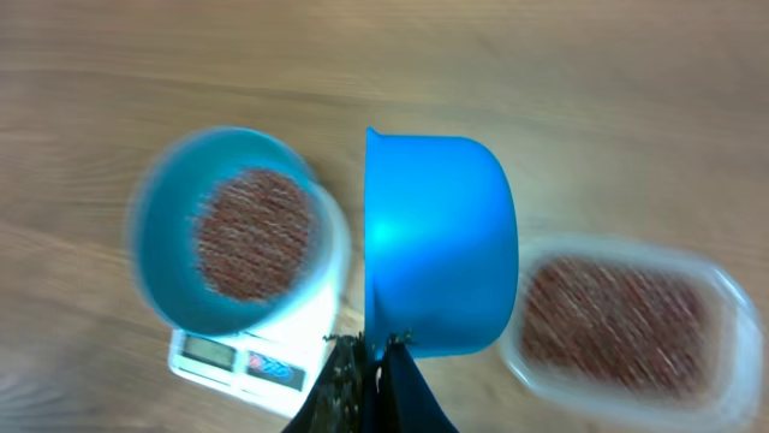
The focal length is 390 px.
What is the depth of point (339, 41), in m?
0.432
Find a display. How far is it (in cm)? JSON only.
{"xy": [209, 353], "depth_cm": 38.2}
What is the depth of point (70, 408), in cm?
42.1
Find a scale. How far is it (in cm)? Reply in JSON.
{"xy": [260, 365], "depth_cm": 37.0}
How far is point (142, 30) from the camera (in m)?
0.491
